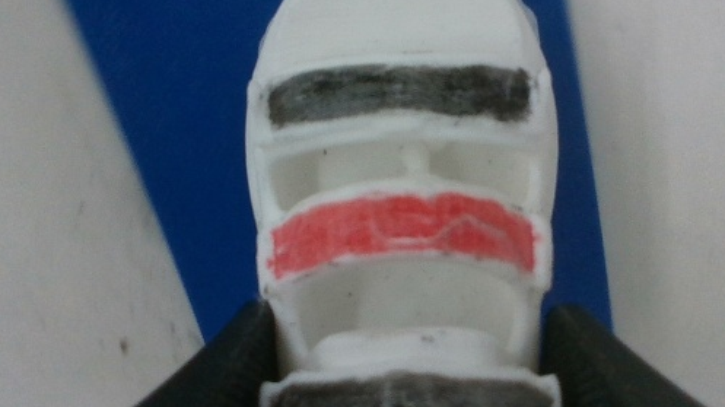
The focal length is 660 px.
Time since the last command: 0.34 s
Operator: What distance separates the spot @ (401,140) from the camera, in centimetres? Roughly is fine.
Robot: 9
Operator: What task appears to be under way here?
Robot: The gripper seems to be grasping, or about to grasp, a white object between its dark fingers.
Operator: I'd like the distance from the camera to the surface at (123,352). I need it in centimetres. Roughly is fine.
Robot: 15
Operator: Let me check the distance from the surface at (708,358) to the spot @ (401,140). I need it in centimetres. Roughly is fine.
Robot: 14
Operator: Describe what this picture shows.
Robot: A white plastic-looking object with black and red bands sits between two dark gripper fingers, with a blue area and a whitish surface behind it.
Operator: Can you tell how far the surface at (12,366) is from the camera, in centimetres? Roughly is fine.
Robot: 15
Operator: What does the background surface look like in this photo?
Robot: It is a whitish surface with a few dark specks and a broad blue area across the middle.
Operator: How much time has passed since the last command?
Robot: It has been 0.34 s since the last command.
